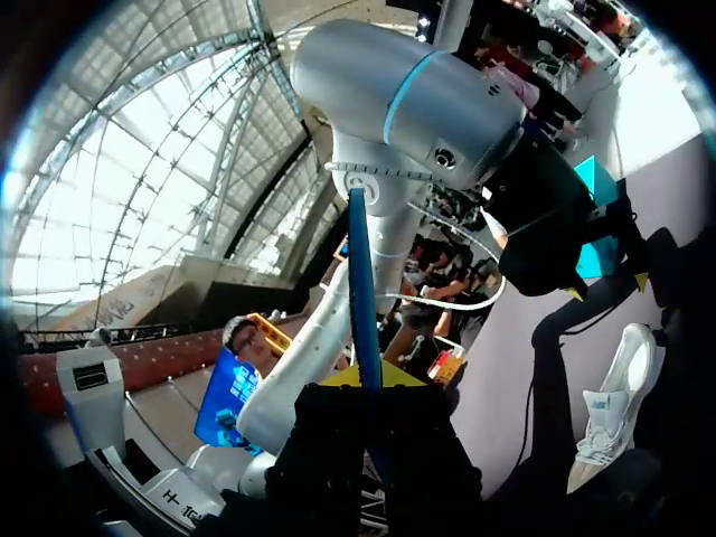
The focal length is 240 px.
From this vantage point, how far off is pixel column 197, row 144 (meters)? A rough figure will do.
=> 2.9 metres
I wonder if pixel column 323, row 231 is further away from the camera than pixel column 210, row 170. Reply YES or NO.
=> YES
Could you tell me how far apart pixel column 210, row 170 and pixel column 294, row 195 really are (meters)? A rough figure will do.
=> 2.8 metres
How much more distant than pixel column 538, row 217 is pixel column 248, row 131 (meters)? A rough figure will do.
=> 3.7 metres
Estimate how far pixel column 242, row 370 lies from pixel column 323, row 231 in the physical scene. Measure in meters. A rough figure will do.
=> 6.4 metres
